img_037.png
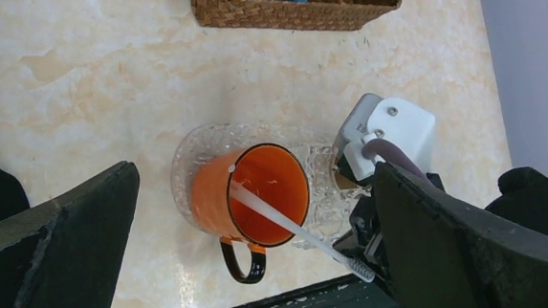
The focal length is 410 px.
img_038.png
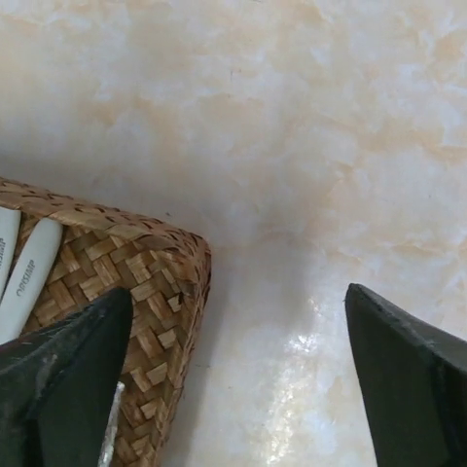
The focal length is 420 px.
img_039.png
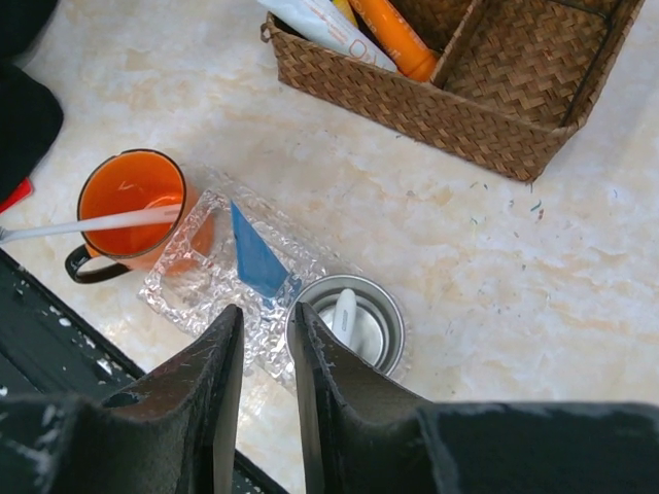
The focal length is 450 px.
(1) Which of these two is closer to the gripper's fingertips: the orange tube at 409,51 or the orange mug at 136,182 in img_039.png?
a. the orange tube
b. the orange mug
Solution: b.
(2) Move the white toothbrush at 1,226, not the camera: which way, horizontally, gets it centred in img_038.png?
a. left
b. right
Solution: b.
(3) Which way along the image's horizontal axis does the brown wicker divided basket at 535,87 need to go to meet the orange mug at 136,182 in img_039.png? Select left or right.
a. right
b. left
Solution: b.
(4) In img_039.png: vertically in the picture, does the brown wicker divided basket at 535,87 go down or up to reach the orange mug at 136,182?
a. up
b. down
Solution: b.
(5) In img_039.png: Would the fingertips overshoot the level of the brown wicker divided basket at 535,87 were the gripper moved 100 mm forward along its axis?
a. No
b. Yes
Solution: a.
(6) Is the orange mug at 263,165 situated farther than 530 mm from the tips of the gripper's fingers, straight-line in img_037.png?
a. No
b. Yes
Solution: a.
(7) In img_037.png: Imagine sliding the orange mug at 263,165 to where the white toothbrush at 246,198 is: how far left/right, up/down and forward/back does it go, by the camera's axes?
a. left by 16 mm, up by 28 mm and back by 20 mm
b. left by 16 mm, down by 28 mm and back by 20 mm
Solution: b.
